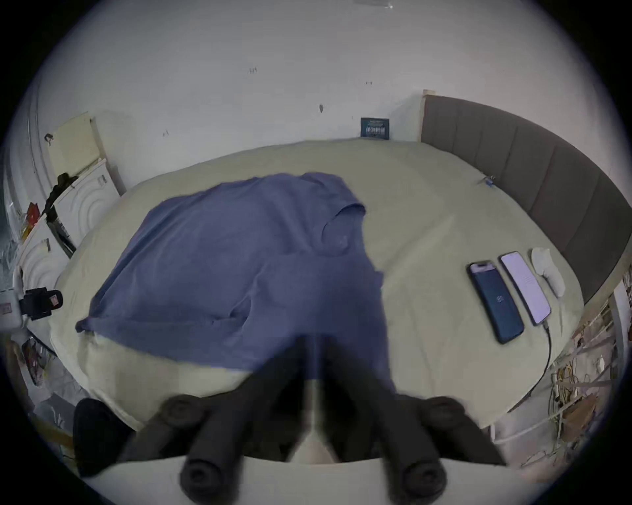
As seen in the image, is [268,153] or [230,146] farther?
[230,146]

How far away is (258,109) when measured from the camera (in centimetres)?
78.8

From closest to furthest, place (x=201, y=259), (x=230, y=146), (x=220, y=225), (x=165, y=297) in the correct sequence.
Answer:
(x=165, y=297)
(x=201, y=259)
(x=220, y=225)
(x=230, y=146)

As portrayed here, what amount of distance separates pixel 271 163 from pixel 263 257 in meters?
0.50

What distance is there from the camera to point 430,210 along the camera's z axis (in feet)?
1.15

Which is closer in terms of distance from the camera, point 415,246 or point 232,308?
point 232,308

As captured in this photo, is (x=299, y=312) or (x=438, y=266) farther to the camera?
(x=438, y=266)

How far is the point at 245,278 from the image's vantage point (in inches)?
9.88

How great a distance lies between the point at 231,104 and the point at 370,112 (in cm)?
77.0

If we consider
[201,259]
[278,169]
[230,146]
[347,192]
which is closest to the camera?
[201,259]

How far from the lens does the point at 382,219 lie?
0.34 metres

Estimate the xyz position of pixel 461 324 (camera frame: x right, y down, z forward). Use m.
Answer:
(0.198, 0.097, 0.192)

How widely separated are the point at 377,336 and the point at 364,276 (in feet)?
0.28

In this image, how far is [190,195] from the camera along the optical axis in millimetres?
472

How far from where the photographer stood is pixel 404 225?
327mm

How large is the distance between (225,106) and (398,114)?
979 mm

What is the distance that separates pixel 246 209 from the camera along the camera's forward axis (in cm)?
37.4

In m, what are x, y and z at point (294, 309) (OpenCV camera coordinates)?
(-0.026, 0.067, 0.213)

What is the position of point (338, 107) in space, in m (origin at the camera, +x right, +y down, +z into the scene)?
(0.123, -0.794, 0.811)

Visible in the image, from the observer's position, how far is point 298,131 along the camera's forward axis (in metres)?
0.90

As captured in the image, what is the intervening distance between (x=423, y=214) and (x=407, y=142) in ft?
2.57

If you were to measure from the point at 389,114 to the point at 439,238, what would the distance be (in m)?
0.96

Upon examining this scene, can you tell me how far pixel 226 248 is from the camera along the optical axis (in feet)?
0.98
